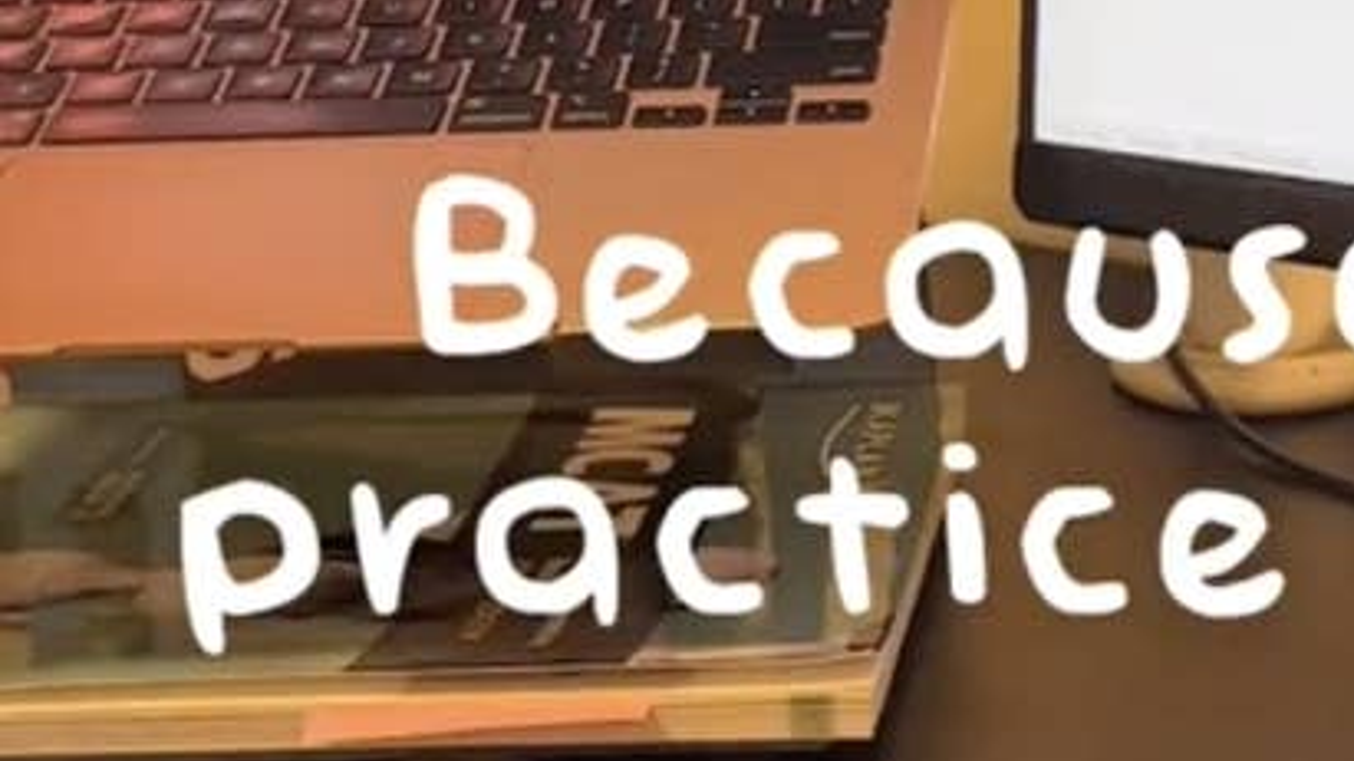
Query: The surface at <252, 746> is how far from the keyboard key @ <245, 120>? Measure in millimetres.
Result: 161 mm.
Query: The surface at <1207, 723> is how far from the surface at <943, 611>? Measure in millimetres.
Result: 85 mm.
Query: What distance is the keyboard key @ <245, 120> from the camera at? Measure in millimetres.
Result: 1132 mm.
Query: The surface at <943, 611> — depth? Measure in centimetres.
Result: 110 cm.
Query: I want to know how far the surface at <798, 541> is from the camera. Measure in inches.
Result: 43 in.
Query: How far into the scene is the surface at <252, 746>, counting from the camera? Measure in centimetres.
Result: 104 cm.
